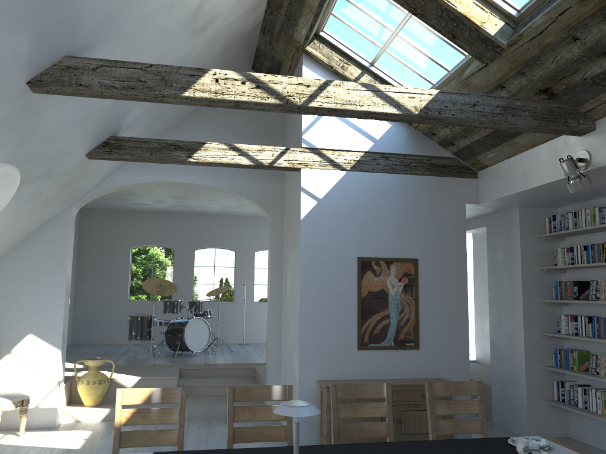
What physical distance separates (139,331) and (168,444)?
617 cm

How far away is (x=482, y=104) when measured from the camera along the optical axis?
14.3 feet

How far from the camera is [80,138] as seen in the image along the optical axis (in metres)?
5.16

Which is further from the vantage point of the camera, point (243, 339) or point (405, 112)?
point (243, 339)

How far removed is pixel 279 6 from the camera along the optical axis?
5.62m

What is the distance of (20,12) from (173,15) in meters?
1.56

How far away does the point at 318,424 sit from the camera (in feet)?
18.8

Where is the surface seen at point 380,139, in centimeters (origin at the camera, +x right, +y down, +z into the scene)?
(93, -105, 626)

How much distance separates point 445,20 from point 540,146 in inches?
68.0

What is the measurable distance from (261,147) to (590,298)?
4.01 m

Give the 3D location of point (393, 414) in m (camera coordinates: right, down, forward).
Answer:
(0.96, 1.98, 5.56)

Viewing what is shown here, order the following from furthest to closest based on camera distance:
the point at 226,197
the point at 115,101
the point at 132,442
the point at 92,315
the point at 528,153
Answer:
the point at 92,315
the point at 226,197
the point at 528,153
the point at 115,101
the point at 132,442

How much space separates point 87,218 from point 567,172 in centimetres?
998

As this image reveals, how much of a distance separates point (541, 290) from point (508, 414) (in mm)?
1611

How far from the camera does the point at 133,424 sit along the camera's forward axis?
3.53 meters

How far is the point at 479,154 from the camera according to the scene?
6.09m

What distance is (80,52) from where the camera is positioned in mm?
3855

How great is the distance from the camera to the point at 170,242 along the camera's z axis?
469 inches

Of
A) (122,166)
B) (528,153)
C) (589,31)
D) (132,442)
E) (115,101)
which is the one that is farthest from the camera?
(122,166)

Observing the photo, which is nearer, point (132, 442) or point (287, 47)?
point (132, 442)

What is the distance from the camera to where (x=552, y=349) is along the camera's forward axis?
20.9 ft

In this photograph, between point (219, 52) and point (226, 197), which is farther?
point (226, 197)

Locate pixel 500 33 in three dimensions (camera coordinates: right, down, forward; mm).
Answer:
(1627, -1598, 4327)
